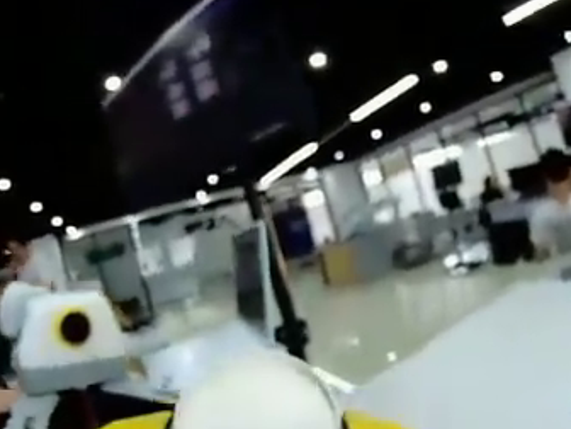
**Question:** Which is nearer in depth, the point at x=113, y=360 or the point at x=401, y=315?
**Answer:** point at x=113, y=360

**Question:** distance from camera to the point at x=412, y=291 (m)?
**Answer:** 4.24

**Question:** From the camera's viewpoint, is the point at x=46, y=385 closer in than the point at x=481, y=249? True or false?
**Answer:** True

**Question:** How far into the scene is the point at x=461, y=210, counting from the camera (m)?
**Answer:** 4.60

**Question:** The point at x=502, y=244 is how far from the camera (m)?
**Answer:** 3.93

**Question:** How far is the point at x=461, y=210 from the point at x=481, y=249 (m)?
**Answer:** 0.61

**Question:** How far would I have to move to get from the point at x=46, y=385 to the point at x=401, y=315 in a straight line (m)?
**Answer:** 3.79

**Question:** Tell me how far it is between the point at x=113, y=360 and the point at x=502, y=244. (Unit: m)
**Answer:** 4.69

